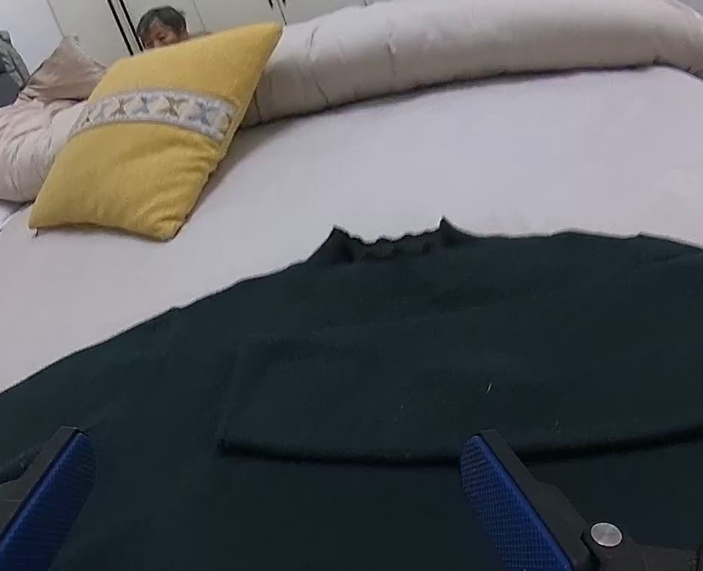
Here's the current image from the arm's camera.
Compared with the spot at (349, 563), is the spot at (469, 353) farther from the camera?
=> yes
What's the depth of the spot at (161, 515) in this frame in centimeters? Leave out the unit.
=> 25.7
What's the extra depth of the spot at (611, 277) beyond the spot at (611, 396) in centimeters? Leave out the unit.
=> 8.0
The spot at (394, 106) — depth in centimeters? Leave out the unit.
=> 83.9
